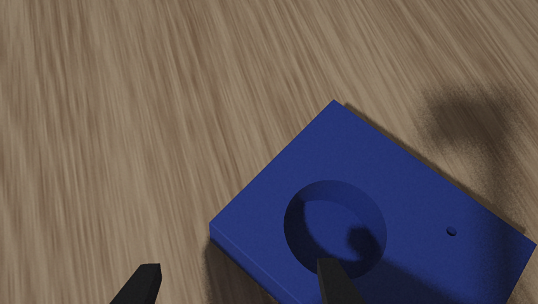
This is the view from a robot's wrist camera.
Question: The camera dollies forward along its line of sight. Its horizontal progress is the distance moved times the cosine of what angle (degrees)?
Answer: 60°

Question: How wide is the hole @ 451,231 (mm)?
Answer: 4 millimeters

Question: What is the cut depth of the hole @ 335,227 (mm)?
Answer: 21 millimeters

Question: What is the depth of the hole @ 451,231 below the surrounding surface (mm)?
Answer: 5 millimeters

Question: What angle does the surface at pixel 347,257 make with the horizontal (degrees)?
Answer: 0°

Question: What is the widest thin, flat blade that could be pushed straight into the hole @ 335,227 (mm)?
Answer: 41 millimeters

